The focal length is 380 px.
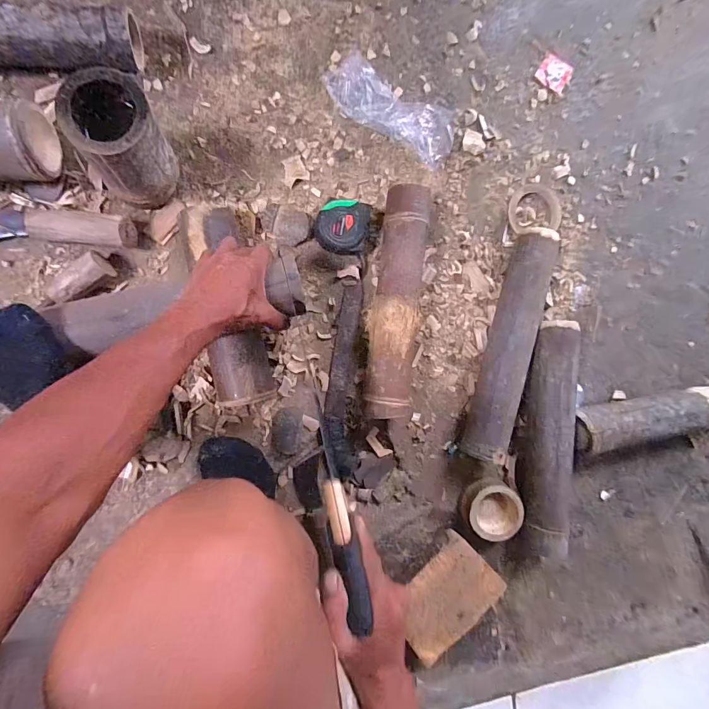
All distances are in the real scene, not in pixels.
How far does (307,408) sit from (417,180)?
40.8cm

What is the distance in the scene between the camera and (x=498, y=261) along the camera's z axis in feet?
2.098

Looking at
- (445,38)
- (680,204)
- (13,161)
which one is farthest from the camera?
(680,204)

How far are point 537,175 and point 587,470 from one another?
51.2cm

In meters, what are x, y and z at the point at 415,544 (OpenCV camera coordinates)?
(0.098, 0.305, 0.613)

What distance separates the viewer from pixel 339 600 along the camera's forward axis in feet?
1.184

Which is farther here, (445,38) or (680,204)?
(680,204)

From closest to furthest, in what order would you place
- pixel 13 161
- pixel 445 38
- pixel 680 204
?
pixel 13 161, pixel 445 38, pixel 680 204

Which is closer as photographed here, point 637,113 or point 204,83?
point 204,83

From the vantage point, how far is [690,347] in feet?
2.253

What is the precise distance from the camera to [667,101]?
0.666 metres

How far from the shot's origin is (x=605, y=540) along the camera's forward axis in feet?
2.188

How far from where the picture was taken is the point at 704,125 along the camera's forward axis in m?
0.675

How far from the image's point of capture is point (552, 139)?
657 millimetres

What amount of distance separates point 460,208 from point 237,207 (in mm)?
359

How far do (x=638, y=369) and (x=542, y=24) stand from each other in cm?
61.0

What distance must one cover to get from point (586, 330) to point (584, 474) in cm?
25.0

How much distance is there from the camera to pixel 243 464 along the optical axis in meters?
0.581

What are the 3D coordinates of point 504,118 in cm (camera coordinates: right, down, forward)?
(25.2, -39.8, 64.2)

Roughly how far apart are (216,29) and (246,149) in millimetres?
175

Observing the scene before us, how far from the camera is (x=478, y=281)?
24.98 inches

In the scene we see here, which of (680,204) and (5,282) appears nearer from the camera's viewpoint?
(5,282)

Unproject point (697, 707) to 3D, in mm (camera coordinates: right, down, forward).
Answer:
(599, 615, 665)
